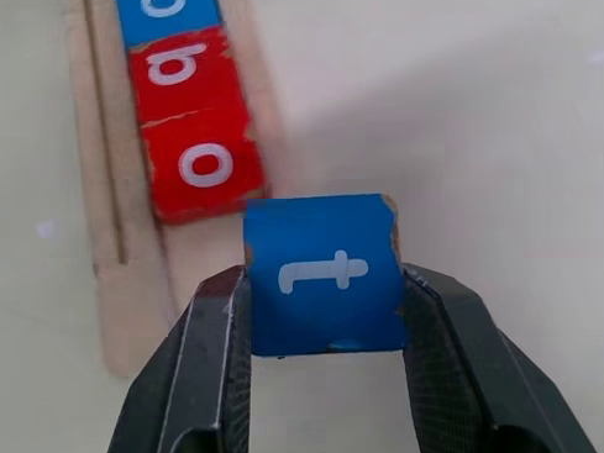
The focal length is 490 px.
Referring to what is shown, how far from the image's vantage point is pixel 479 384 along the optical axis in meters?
0.063

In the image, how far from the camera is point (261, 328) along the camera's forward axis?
0.093m

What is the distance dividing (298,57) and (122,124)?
2.32 inches

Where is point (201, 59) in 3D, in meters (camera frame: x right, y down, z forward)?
(-0.030, -0.050, 0.146)

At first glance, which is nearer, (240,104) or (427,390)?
(427,390)

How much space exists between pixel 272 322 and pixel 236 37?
0.103m

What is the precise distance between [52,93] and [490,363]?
0.143 metres

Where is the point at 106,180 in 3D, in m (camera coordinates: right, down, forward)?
(-0.056, -0.013, 0.138)

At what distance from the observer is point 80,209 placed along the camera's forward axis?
133 mm

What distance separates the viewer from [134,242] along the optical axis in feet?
0.434

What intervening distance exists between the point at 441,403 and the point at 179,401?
1.48 inches

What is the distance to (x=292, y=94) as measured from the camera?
152 millimetres

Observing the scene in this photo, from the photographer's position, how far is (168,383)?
6.3 cm

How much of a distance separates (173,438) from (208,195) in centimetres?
8.2

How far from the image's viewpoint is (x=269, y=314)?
0.307ft

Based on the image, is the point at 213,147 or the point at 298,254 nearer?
the point at 298,254

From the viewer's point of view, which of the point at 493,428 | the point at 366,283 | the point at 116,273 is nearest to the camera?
the point at 493,428

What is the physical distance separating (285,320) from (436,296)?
29 mm

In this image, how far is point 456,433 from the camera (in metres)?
0.066

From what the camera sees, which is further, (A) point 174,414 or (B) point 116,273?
(B) point 116,273

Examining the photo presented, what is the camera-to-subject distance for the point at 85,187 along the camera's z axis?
13.6 centimetres

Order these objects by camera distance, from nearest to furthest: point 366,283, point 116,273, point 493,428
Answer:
point 493,428, point 366,283, point 116,273

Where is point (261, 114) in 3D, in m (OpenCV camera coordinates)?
(-0.012, -0.034, 0.148)
